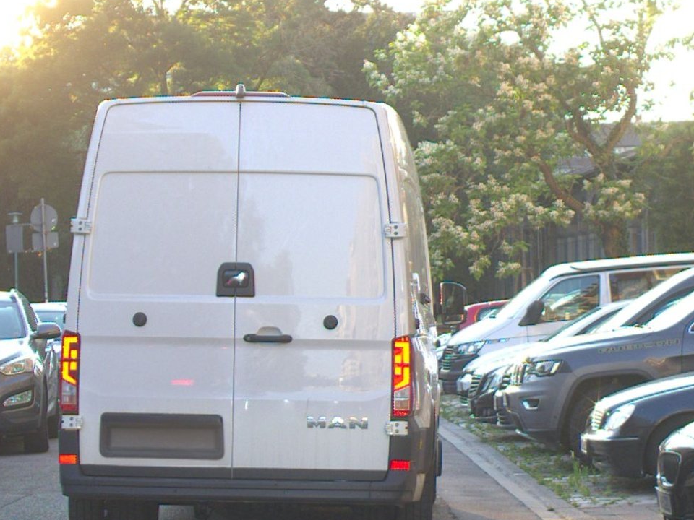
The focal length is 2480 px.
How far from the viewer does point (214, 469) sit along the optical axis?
12946 mm

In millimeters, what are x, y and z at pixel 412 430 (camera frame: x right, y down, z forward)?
(341, 883, 12931)

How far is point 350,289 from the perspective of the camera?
1298cm

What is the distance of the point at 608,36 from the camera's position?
219 ft

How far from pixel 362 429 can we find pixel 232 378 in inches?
28.7

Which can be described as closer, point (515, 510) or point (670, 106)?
point (515, 510)

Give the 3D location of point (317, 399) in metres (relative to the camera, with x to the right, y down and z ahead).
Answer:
(-0.15, 0.72, 12.95)

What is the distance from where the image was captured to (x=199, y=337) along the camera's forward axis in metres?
13.0

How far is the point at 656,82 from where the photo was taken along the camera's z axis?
63922 millimetres

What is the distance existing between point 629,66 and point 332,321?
52.1 m

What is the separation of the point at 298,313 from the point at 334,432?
0.65 metres

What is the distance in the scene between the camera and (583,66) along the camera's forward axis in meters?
65.6

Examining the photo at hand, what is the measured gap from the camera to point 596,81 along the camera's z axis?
65100 mm

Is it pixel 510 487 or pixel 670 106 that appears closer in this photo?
pixel 510 487

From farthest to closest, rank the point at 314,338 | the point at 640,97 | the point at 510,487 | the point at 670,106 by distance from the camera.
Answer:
1. the point at 670,106
2. the point at 640,97
3. the point at 510,487
4. the point at 314,338

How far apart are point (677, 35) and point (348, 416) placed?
183 ft

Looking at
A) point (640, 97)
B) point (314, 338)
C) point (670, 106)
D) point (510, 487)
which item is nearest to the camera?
point (314, 338)

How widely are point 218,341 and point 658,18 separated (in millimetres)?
52127

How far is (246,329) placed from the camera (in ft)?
42.5

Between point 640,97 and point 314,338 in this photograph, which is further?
point 640,97

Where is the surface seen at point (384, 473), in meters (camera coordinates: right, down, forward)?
(0.19, 1.11, 12.92)

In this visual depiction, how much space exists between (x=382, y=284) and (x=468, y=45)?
54.4 m

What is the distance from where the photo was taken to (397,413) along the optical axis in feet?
42.4
